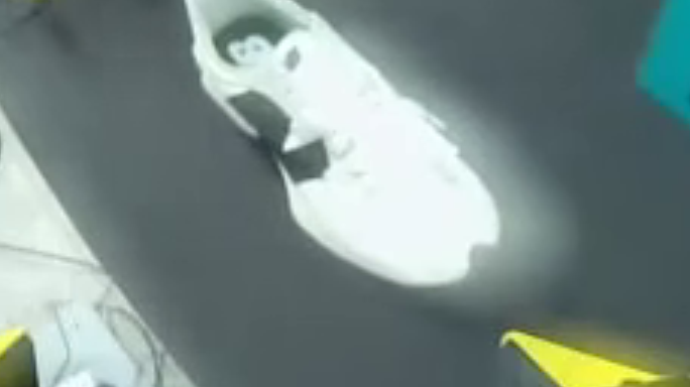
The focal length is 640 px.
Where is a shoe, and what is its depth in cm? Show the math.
Position in the image: (343, 134)
Edge pixels: (281, 180), (378, 68)
Span in pixels = √((378 - 281)² + (180 - 68)²) = 148 px
Actual span ≈ 9.9 cm
Depth = focal length × actual span / span in pixels = 640 × 9.9 / 148 = 42.8 cm
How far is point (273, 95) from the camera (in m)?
0.42
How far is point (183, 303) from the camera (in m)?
0.46
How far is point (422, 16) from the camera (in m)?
0.54
